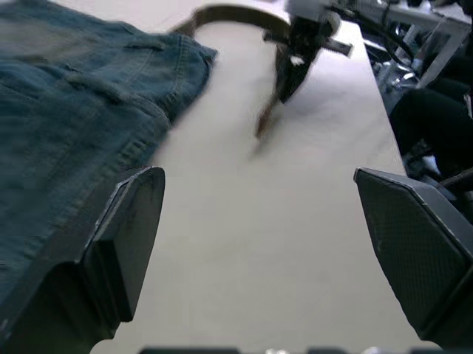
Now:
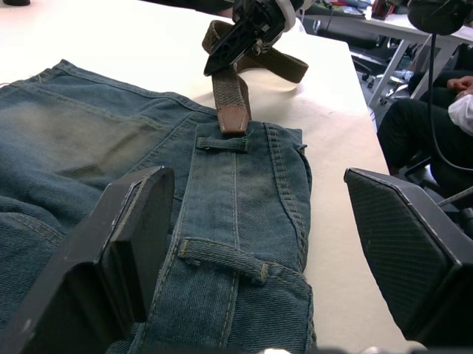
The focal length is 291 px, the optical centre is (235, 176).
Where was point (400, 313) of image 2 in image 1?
on the gripper
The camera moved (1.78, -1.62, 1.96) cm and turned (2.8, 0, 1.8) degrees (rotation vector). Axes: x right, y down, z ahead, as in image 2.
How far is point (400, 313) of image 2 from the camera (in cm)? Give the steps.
In image 1: it moves with the camera, so can't triangulate
Depth ≈ 7.0 cm
